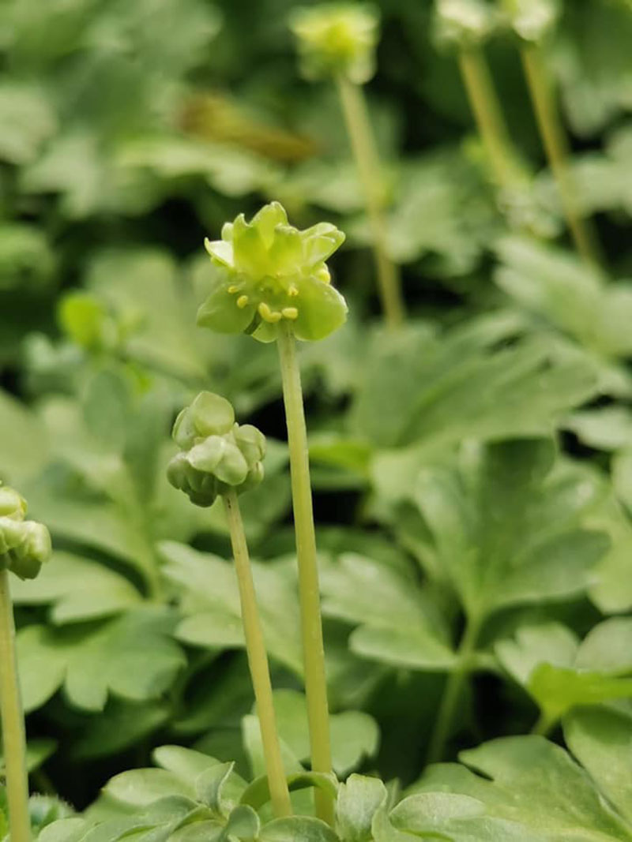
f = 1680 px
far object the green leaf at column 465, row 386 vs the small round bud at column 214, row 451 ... green leaf
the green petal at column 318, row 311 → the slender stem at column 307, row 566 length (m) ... 0.013
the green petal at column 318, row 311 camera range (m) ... 0.087
